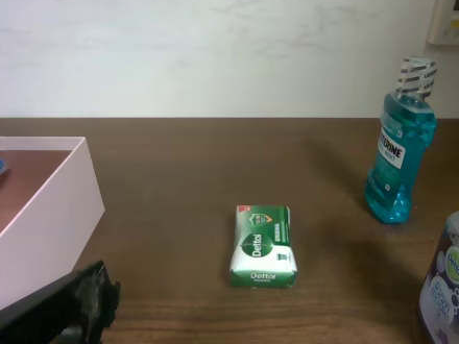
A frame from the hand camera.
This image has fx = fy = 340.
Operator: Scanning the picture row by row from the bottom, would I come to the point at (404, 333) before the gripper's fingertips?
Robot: Yes
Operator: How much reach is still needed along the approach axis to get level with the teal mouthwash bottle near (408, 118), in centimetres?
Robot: Approx. 24.3 cm
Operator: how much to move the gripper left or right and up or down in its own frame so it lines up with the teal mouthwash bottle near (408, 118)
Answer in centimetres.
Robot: Right 13.0 cm; down 3.2 cm
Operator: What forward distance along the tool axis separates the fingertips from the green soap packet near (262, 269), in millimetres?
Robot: Approx. 147 mm
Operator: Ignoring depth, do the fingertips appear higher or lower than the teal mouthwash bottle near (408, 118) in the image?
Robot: Lower
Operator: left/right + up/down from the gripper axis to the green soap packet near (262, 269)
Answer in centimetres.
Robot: Left 0.9 cm; down 13.4 cm
